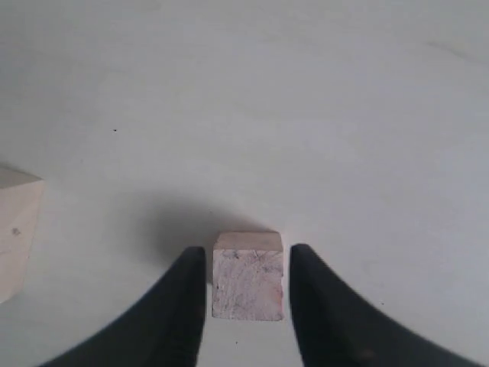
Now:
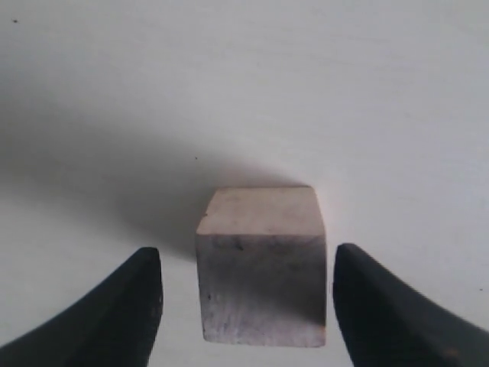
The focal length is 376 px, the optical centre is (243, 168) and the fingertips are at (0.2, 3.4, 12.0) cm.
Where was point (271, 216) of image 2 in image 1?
[254, 243]
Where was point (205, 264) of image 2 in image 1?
[217, 267]
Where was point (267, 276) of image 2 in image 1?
[250, 274]
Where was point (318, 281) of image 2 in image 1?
[279, 278]
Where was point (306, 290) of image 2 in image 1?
[272, 283]
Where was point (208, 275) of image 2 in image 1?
[218, 274]
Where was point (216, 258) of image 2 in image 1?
[223, 263]
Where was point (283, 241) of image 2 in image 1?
[260, 253]
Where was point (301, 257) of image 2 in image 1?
[269, 263]
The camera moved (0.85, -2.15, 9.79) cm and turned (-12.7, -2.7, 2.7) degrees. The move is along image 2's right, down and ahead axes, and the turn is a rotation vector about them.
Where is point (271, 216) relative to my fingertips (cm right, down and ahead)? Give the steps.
In image 1: (254, 243)
Lens distortion: small
With the camera's turn undone = (254, 243) rotated by (12.7, 2.7, -2.7) degrees = (273, 158)
Shift in y = 158 - 216 = -58 px
Pixels from centre = 158 - 168 = -10 px
Depth = (focal length · move down - pixels from centre · move ahead) / shift = (376 · (-2.15) - (-10) · 9.79) / (-58) = (-808.4 - (-97.9)) / (-58) = -710.5 / (-58) = 12.2 cm
Right of the camera = (x - centre x) · depth / focal length = (271 - 243) · 12.2 / 376 = 0.9 cm
Down from the camera = (y - centre y) · depth / focal length = (216 - 168) · 12.2 / 376 = 1.6 cm
From the fingertips = (right, down, depth) - fingertips = (0.9, 1.6, 12.2) - (0.2, 3.4, 12.0) = (0.7, -1.8, 0.2) cm
Would the fingertips close on that exact spot? maybe
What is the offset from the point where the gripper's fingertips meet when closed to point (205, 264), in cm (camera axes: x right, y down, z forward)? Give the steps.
In image 1: (217, 267)
Lens distortion: small
With the camera's turn undone = (217, 267) rotated by (12.7, 2.7, -2.7) degrees = (238, 182)
Shift in y = 182 - 264 = -82 px
Pixels from centre = 182 - 168 = 14 px
Depth = (focal length · move down - pixels from centre · move ahead) / shift = (376 · (-2.15) - 14 · 9.79) / (-82) = (-808.4 - 137.06) / (-82) = -945.46 / (-82) = 11.5 cm
Right of the camera = (x - centre x) · depth / focal length = (205 - 243) · 11.5 / 376 = -1.2 cm
Down from the camera = (y - centre y) · depth / focal length = (264 - 168) · 11.5 / 376 = 2.9 cm
From the fingertips = (right, down, depth) - fingertips = (-1.2, 2.9, 11.5) - (0.2, 3.4, 12.0) = (-1.4, -0.5, -0.5) cm
Would the fingertips close on that exact spot? yes
